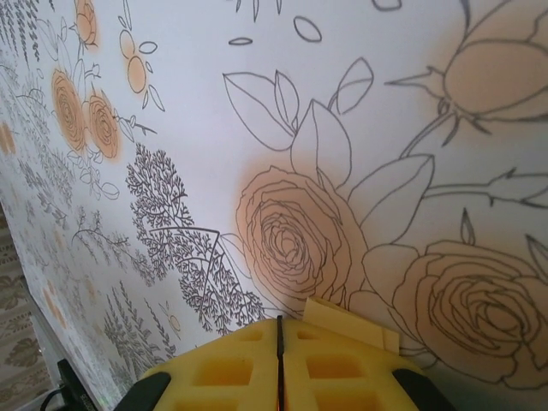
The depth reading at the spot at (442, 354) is 0.063 m.
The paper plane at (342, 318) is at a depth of 0.076 m.
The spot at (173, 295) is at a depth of 0.140 m.
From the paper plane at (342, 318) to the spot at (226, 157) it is 0.050 m.
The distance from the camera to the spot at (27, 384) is 0.652 m.
